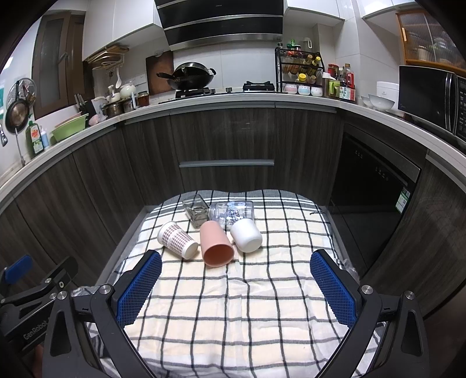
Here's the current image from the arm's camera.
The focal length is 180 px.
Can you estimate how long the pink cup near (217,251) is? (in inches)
It comes to about 4.5 inches.

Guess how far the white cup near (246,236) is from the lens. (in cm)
Looks like 40.8 centimeters.

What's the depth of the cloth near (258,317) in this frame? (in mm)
That's 292 millimeters.

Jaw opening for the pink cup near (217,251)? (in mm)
Close to 64 millimeters.

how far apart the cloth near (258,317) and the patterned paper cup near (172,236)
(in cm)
It's about 26.8 centimeters.

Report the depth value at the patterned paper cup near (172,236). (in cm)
It's about 41.1 centimeters away.

